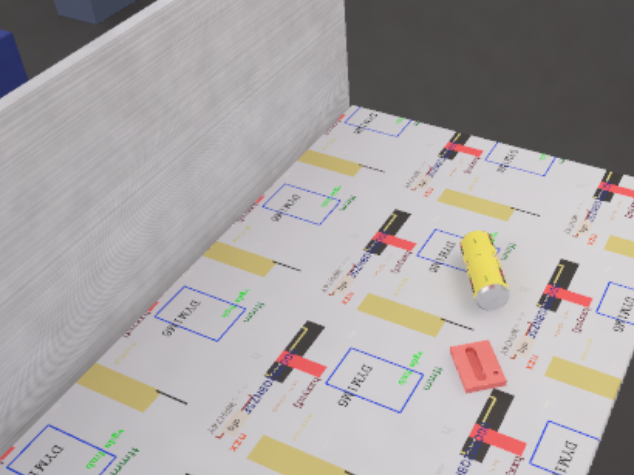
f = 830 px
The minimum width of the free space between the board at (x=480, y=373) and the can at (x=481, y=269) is 6 centimetres.
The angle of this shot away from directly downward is 50°.
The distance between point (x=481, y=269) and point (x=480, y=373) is 17 centimetres.
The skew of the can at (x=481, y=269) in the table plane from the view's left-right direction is 87°.
